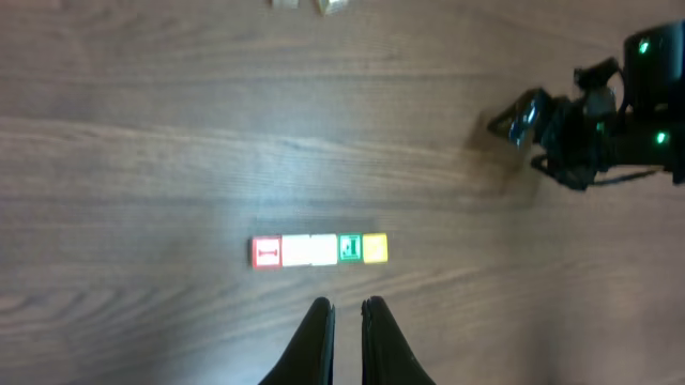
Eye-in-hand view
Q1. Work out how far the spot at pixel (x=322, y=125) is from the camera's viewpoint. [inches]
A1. Looks like 16.4 inches.

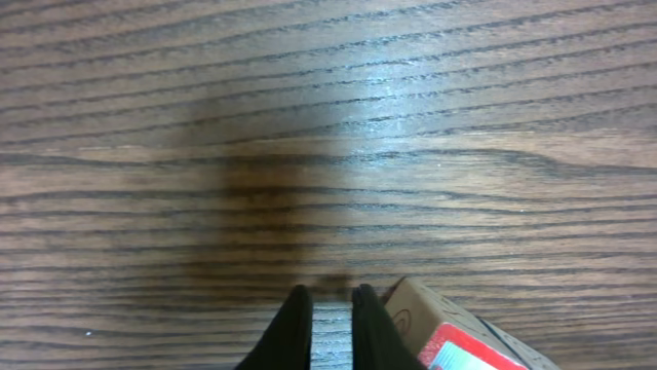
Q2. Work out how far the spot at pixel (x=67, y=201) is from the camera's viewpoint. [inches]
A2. Looks like 4.0 inches.

